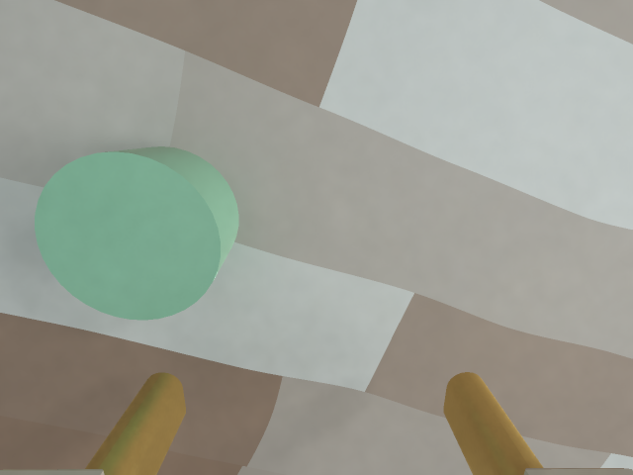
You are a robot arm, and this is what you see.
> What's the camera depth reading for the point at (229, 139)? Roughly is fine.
Around 10 cm.
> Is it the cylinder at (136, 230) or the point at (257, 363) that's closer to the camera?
Looks like the cylinder at (136, 230).
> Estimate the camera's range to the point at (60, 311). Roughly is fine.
11 cm, roughly.
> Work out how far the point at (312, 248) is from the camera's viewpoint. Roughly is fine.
11 cm.
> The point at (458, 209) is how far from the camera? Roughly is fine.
The point at (458, 209) sits about 11 cm away.
